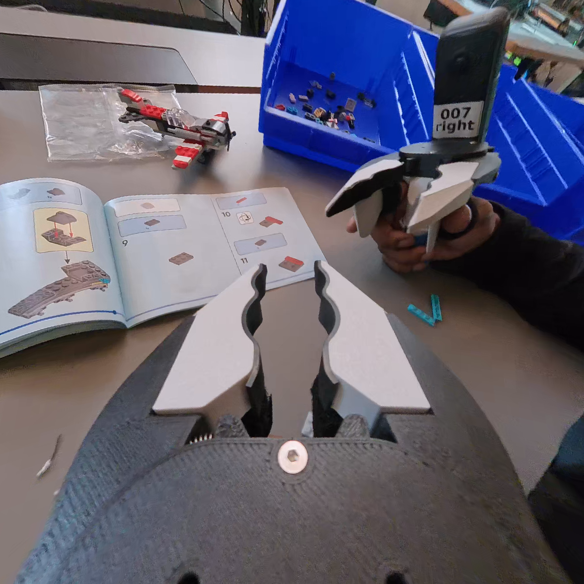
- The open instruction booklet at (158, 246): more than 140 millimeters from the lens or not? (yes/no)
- yes
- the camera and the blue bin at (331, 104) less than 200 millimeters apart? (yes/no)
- no
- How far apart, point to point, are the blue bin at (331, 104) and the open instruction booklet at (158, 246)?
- 400 millimeters
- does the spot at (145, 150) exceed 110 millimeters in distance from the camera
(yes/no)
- yes
